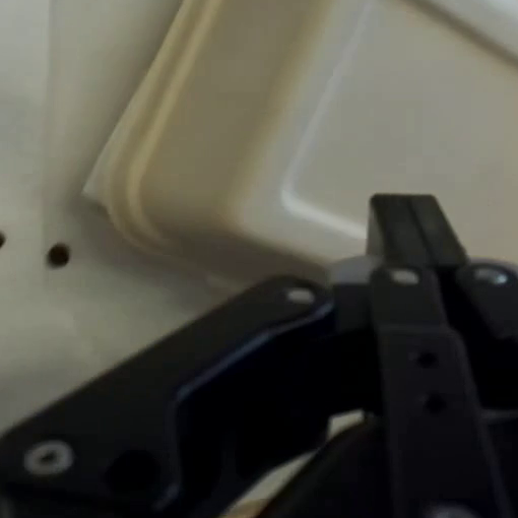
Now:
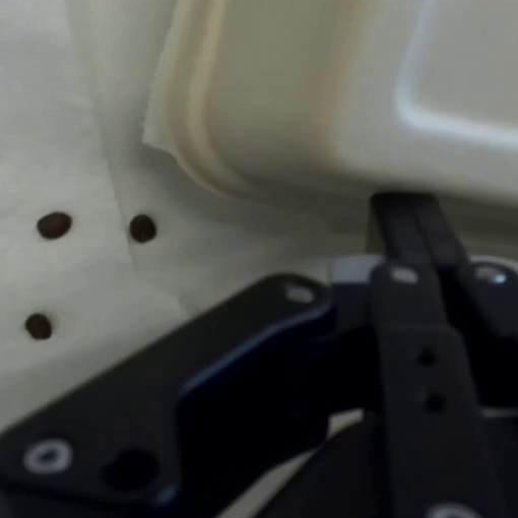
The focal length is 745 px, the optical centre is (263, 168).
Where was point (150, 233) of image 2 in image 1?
[64, 260]
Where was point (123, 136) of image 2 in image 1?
[61, 185]
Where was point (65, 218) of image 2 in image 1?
[0, 237]
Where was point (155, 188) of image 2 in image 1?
[75, 228]
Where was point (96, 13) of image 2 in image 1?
[64, 89]
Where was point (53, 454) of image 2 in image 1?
on the gripper
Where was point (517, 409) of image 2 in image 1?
on the gripper
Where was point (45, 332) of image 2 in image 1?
out of view
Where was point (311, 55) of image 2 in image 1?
[225, 153]
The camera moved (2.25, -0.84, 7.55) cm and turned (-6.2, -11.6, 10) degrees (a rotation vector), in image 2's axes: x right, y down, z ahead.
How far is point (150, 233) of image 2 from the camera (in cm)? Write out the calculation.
Same point in image 1: (64, 260)
Lens distortion: small
Without the rotation = (64, 260) rotated by (6.2, 11.6, -10) degrees = (231, 196)
Disparity in x = 231 - 150 = 81 px
Pixels from centre = 231 - 263 = -32 px
Depth = (focal length * move right - pixels from centre * move ahead) / disparity = (745 * 2.25 - (-32) * 7.55) / 81 = (1676.25 - (-241.6)) / 81 = 1917.85 / 81 = 23.7 cm
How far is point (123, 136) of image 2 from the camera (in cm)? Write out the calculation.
Same point in image 1: (61, 185)
Lens distortion: small
Without the rotation = (61, 185) rotated by (6.2, 11.6, -10) degrees = (215, 126)
Disparity in x = 215 - 123 = 92 px
Pixels from centre = 215 - 263 = -48 px
Depth = (focal length * move right - pixels from centre * move ahead) / disparity = (745 * 2.25 - (-48) * 7.55) / 92 = (1676.25 - (-362.4)) / 92 = 2038.65 / 92 = 22.2 cm
